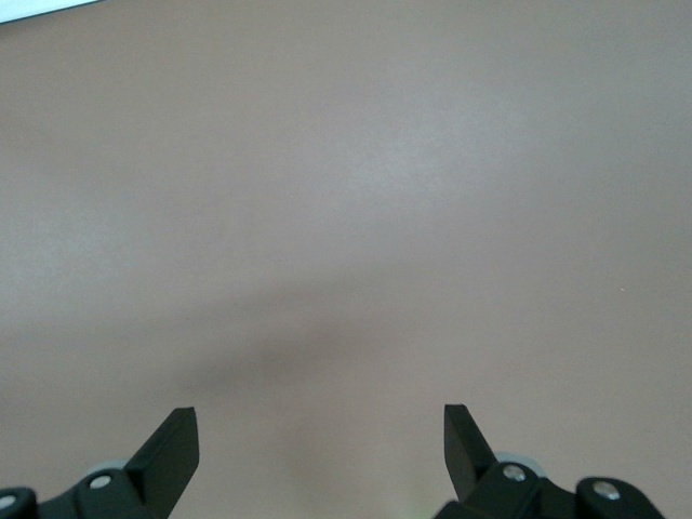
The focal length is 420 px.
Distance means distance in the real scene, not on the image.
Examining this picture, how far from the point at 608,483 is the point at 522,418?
2.110 ft

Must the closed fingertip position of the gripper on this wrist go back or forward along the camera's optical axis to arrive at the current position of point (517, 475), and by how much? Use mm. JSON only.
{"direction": "back", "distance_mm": 59}

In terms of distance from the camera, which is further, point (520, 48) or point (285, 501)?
point (285, 501)

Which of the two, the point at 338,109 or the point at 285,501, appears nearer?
the point at 338,109

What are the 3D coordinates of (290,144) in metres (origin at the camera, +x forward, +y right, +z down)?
(0.628, -0.088, -0.176)

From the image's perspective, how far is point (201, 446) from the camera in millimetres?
684

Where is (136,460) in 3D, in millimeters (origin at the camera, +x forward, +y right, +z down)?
(119, -61, 57)

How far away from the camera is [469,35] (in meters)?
0.603

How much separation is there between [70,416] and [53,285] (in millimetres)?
220

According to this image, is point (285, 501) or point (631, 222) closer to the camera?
point (631, 222)

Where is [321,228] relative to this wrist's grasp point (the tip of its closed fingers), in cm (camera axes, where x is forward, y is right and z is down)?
(47.7, -3.0, -10.9)

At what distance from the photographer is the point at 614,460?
26.28 inches

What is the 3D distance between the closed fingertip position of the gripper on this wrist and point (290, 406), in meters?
0.544

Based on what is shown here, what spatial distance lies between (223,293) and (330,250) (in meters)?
0.182

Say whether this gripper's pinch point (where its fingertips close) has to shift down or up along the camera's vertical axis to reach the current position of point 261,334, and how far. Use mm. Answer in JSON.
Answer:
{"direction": "down", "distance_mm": 56}

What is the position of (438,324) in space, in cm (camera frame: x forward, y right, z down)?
(65.1, 14.0, 9.9)

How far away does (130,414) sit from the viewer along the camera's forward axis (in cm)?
68.2

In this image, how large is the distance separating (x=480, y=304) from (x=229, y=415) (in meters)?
0.439

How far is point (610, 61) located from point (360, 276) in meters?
0.480

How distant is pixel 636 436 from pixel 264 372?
1.978 feet

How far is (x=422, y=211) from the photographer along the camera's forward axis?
2.077ft

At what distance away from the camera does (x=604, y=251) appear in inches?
24.86

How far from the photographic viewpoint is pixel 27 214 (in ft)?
2.135

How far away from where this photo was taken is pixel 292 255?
64.6cm

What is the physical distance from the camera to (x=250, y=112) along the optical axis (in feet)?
2.050
